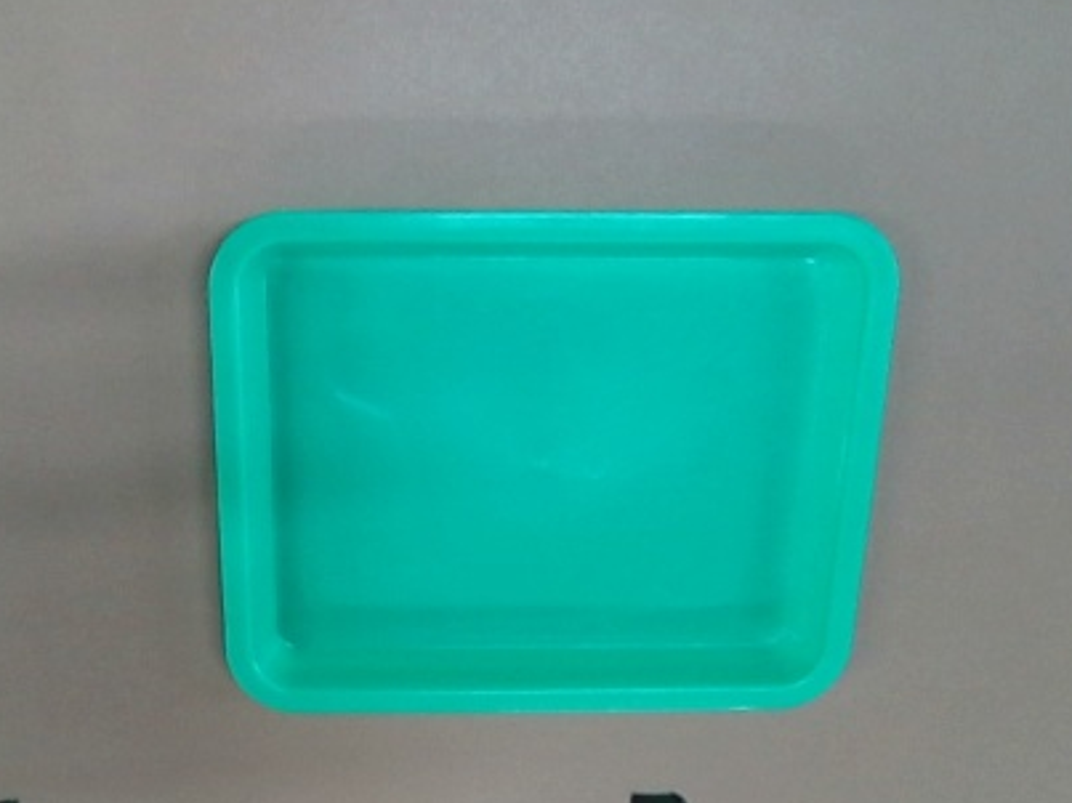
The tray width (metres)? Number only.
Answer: 0.333
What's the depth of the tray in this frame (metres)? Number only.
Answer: 0.543
